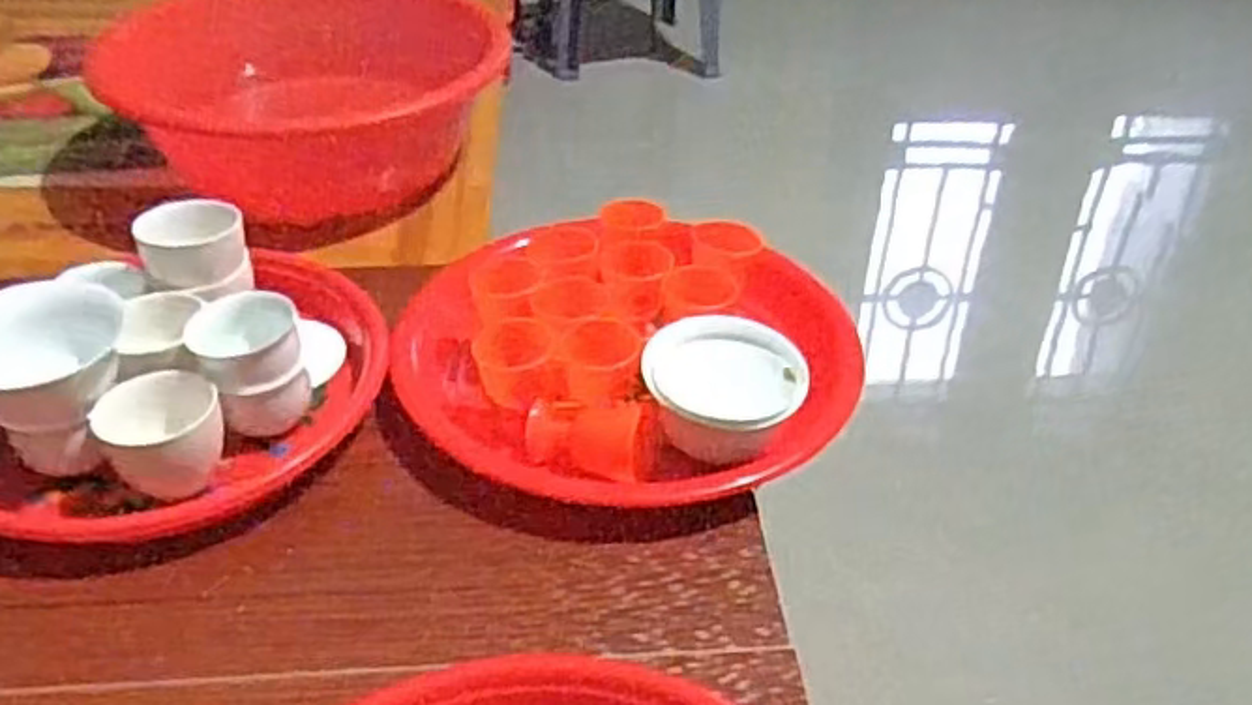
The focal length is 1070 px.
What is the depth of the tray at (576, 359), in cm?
58.6
